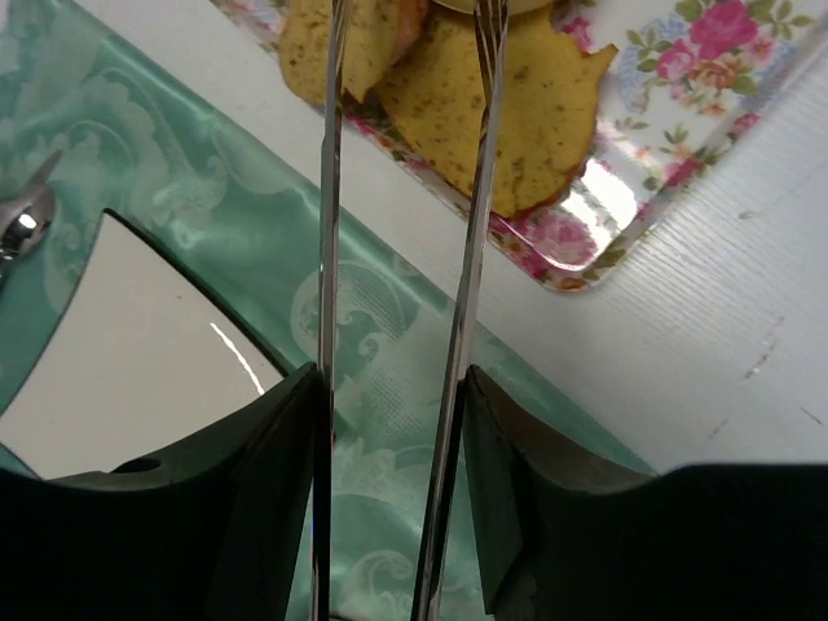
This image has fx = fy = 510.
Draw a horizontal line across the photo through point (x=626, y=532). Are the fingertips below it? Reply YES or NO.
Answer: NO.
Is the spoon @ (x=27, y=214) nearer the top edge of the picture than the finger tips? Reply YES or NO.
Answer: YES.
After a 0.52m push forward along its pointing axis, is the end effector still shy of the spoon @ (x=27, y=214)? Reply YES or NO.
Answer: NO
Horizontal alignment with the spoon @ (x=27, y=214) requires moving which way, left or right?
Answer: Left, judging by the image.
